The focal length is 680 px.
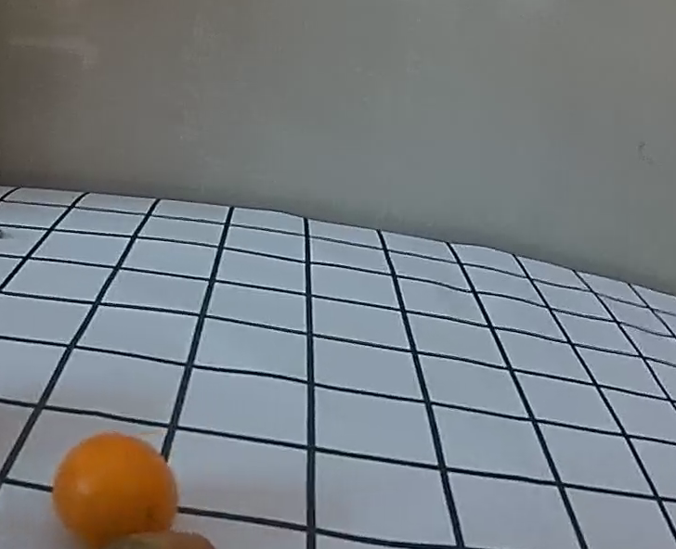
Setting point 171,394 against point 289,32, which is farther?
point 289,32

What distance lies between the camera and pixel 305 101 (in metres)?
0.436

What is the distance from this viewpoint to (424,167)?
45.6 centimetres

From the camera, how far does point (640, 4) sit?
1.371ft

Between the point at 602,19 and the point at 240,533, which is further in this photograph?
the point at 602,19

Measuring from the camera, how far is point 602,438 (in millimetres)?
279

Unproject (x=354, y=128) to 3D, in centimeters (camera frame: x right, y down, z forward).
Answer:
(1.3, -9.4, 44.4)

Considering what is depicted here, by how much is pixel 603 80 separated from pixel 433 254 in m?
0.175

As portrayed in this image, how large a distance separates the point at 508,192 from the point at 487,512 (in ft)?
0.942

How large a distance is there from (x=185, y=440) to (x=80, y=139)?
0.284 metres

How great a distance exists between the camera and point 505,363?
0.321 m

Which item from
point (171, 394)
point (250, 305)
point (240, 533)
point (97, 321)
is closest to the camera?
point (240, 533)

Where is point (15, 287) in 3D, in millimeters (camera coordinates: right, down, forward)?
(-146, 3, 294)

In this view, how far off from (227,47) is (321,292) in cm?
17.8

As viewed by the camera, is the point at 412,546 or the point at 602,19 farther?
the point at 602,19

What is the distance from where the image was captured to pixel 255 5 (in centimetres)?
41.1

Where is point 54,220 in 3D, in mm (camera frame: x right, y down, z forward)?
(-161, -35, 377)

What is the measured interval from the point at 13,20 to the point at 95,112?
8.5cm

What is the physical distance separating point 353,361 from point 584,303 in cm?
19.5

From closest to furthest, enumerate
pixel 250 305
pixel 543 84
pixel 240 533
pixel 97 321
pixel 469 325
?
1. pixel 240 533
2. pixel 97 321
3. pixel 250 305
4. pixel 469 325
5. pixel 543 84

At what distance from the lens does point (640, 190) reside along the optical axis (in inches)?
18.35

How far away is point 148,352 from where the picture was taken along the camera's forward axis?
265mm

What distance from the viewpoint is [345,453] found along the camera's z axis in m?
0.233
